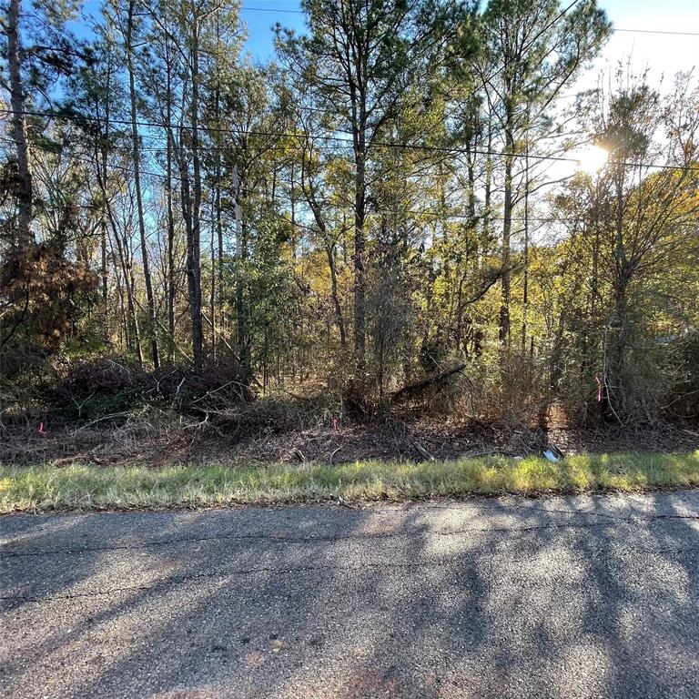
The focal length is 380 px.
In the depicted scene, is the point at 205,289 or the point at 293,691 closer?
the point at 293,691

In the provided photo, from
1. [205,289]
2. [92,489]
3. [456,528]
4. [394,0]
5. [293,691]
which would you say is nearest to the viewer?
[293,691]

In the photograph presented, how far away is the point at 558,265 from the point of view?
7.54 metres

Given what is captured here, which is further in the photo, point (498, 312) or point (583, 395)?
point (498, 312)

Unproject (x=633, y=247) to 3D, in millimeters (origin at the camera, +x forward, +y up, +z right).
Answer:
(6723, 1830, 5084)

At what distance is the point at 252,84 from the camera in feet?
35.5

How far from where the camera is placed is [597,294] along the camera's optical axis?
6996 mm

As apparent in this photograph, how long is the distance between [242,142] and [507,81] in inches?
341

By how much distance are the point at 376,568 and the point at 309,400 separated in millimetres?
4981

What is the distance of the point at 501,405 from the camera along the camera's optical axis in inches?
272

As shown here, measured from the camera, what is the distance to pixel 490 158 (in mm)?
11148

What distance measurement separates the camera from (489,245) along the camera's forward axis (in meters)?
9.30

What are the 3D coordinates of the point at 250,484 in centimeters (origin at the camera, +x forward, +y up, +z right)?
(379, -136, -99)

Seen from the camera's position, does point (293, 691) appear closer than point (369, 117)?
Yes

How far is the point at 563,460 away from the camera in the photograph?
4.77 metres

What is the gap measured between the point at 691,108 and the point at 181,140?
12.0m

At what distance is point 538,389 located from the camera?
703 centimetres

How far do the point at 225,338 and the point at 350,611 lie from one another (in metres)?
8.46

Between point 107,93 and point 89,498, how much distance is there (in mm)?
13034

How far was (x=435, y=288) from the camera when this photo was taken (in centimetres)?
839

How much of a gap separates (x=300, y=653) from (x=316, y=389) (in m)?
5.70

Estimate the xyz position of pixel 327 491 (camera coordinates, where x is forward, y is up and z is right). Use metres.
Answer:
(3.57, -1.35, -0.21)

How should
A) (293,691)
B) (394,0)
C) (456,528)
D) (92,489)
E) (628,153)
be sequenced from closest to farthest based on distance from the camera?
(293,691) → (456,528) → (92,489) → (628,153) → (394,0)
